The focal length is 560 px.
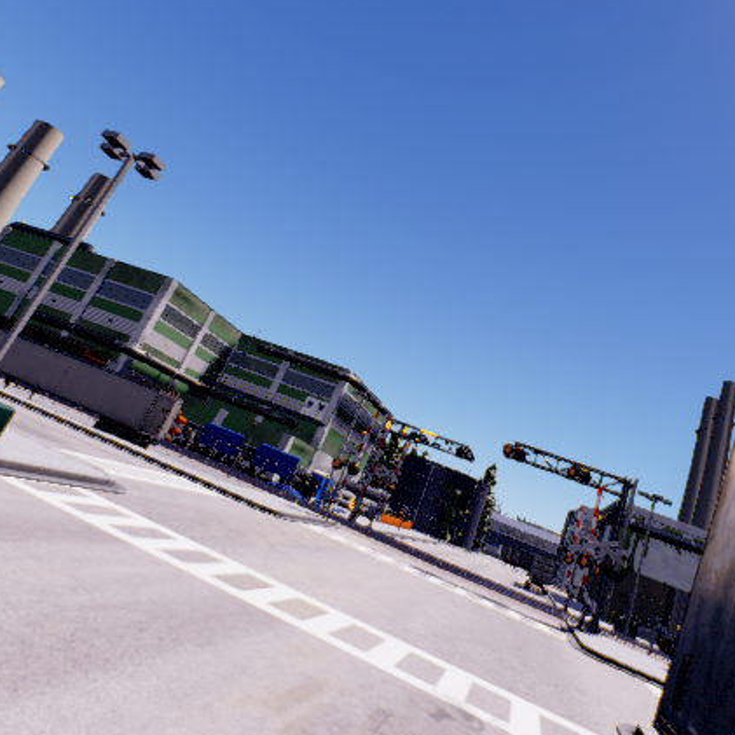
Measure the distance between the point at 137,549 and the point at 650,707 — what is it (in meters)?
15.6

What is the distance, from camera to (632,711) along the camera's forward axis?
52.1 feet

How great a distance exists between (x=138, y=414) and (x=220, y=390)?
36.0 metres

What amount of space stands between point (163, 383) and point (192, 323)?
7.22 metres

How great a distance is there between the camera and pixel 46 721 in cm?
537

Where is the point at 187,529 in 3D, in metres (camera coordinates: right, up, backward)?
(-4.83, -4.33, -16.70)

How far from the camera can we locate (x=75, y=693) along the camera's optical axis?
5.98m

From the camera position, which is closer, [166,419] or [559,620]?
[559,620]

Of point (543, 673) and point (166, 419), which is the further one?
point (166, 419)

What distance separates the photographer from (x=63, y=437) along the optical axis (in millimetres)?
27532

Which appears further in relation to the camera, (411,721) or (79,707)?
(411,721)

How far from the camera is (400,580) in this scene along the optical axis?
956 inches

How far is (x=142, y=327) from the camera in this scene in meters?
59.3

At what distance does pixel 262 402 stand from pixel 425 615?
51.7 meters

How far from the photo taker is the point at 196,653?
318 inches

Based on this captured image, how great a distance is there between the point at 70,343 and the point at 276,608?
4997 cm

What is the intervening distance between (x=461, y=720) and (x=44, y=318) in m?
62.9

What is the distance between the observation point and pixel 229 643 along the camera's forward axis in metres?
8.96

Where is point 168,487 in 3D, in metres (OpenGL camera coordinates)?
(-7.85, -4.64, -24.29)

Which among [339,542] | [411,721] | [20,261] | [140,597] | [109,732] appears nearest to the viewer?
[109,732]

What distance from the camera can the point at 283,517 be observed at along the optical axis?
30269 mm

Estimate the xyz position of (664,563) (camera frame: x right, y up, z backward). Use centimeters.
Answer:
(2836, -1828, -5297)

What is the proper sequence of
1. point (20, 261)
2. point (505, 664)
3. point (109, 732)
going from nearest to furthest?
point (109, 732) → point (505, 664) → point (20, 261)
